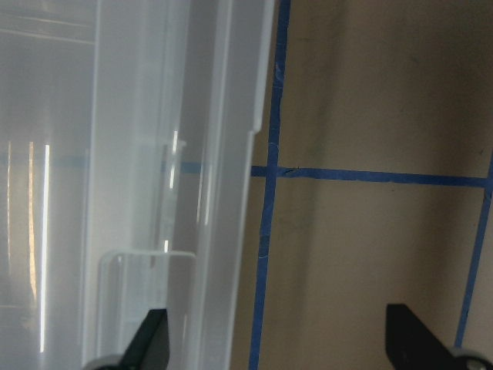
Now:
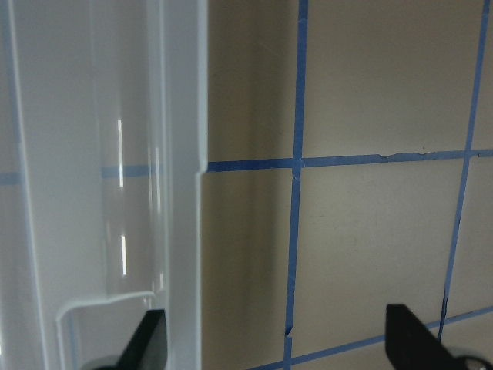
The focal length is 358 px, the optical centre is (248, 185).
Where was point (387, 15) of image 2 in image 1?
out of view
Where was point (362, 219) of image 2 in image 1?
out of view
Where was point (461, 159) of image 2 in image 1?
out of view
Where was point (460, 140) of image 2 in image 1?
out of view
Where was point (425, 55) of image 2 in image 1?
out of view
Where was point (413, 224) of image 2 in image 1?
out of view
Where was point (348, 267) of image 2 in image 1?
out of view
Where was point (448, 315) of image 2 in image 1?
out of view
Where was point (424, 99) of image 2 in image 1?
out of view
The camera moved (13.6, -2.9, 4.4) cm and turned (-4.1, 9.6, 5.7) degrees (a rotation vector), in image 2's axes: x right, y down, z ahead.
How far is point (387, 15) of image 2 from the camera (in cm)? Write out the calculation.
In image 1: out of view, so can't triangulate
Depth ~ 36.6 cm
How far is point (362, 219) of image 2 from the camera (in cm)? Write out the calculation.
In image 1: out of view, so can't triangulate
Depth ~ 41.4 cm
